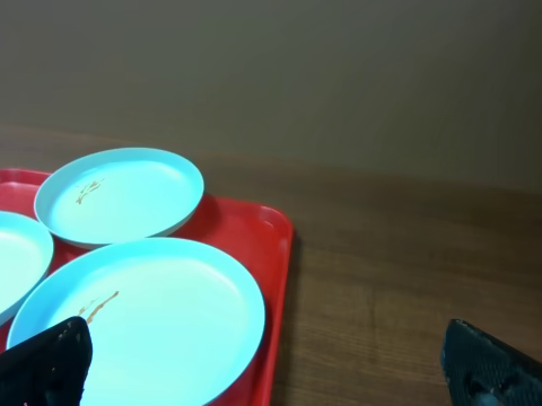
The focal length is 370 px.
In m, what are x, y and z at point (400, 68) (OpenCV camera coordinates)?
(0.185, -0.193, 0.524)

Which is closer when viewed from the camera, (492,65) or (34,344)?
(34,344)

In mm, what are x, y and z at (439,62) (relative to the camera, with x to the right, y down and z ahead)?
(237, -198, 514)

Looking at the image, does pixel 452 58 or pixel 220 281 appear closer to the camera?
pixel 220 281

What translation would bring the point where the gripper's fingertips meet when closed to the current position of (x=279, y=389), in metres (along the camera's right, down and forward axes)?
(0.007, 0.099, 0.166)

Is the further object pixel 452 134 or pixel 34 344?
pixel 452 134

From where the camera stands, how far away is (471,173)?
59.0 cm

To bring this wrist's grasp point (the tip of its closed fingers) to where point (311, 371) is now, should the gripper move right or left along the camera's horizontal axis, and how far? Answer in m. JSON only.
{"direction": "right", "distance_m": 0.031}

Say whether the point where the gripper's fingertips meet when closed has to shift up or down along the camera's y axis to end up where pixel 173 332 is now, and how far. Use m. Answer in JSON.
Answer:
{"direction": "down", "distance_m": 0.068}

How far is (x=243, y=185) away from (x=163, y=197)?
0.124 metres

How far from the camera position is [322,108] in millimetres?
569

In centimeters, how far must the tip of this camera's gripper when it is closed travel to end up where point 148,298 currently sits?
25.0

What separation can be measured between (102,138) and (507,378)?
67.2cm

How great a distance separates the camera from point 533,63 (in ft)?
1.635

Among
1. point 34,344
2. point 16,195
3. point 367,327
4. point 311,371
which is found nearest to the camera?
point 34,344

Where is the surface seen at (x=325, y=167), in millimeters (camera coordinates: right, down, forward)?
(89, -58, 603)

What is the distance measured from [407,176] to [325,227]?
233 millimetres

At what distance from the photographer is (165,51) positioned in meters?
0.555

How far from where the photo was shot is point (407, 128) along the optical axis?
22.30 inches

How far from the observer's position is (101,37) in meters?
0.557

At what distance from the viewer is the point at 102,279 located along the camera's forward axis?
1.073 feet

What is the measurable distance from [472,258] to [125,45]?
1.857ft

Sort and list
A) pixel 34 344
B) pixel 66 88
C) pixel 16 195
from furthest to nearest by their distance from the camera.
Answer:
pixel 66 88, pixel 16 195, pixel 34 344

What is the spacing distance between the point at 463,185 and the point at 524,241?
0.506 feet

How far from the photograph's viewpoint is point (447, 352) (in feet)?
0.306

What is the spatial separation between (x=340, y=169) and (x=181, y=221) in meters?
0.312

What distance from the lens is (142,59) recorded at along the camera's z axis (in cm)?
56.6
